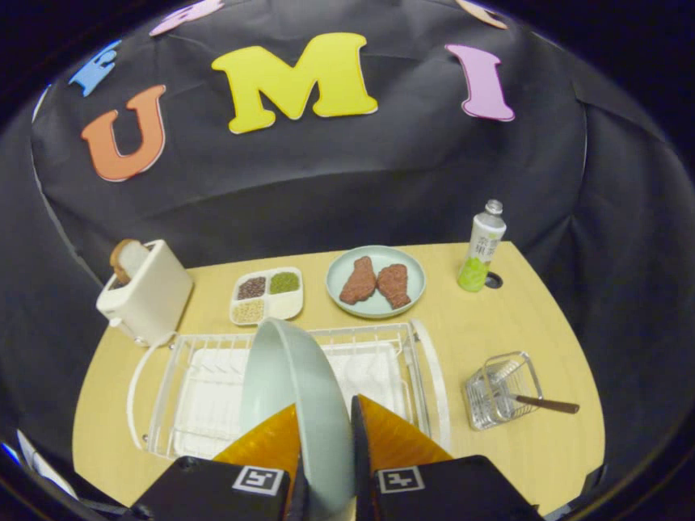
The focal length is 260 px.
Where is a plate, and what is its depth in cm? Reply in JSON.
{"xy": [373, 308], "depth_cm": 50.5}
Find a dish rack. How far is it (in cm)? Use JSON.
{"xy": [370, 352], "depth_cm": 42.5}
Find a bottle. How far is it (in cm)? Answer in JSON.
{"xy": [488, 224], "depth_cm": 38.5}
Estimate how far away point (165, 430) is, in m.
0.327
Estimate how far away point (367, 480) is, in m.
0.065
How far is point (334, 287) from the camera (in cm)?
55.6
